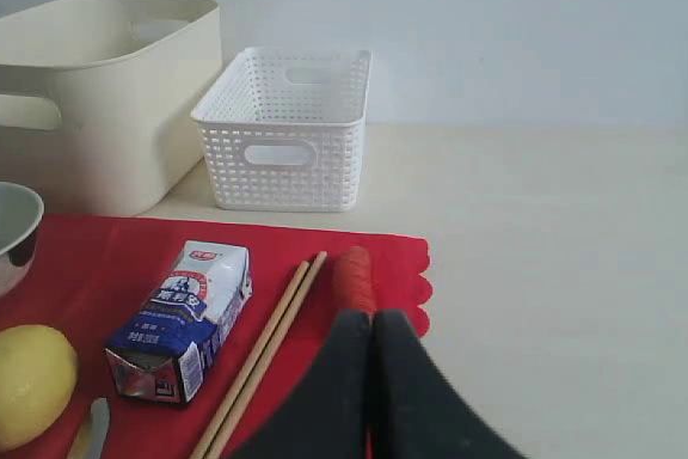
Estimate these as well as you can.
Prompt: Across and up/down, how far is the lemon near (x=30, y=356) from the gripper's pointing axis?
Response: 177 millimeters left, 118 millimeters down

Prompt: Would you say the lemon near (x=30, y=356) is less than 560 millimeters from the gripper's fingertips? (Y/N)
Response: Y

